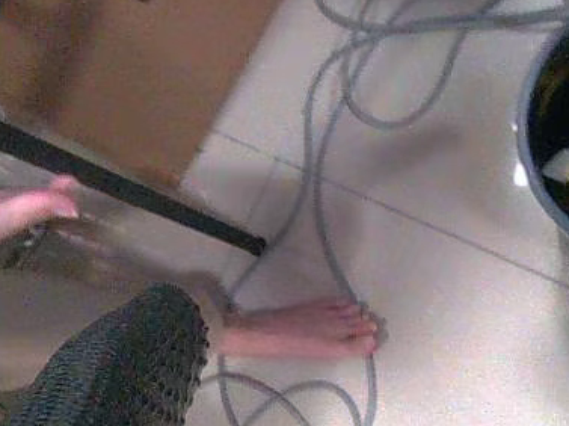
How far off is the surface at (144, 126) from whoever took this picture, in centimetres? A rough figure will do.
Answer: 83 centimetres.
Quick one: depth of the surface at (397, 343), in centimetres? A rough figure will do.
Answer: 74 centimetres.
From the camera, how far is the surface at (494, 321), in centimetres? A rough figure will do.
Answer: 70 centimetres.
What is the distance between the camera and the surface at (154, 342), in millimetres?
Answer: 85 millimetres.
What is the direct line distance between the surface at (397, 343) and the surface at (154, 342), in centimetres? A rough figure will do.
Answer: 69 centimetres.
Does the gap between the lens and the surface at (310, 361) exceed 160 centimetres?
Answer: No.
